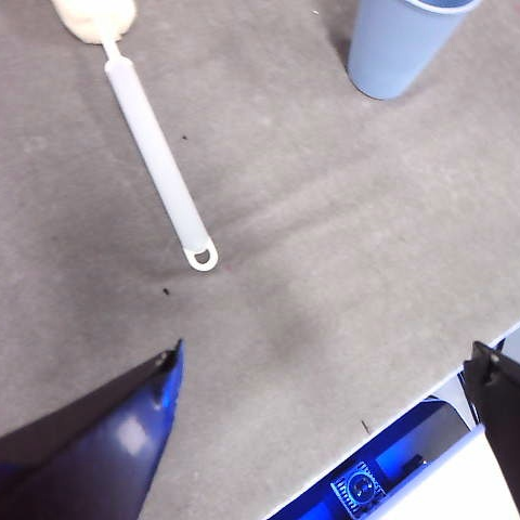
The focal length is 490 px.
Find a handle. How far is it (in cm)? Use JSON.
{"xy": [119, 69], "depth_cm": 35.0}
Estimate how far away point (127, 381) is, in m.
0.107
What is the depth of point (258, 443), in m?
0.304
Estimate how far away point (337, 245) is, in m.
0.367
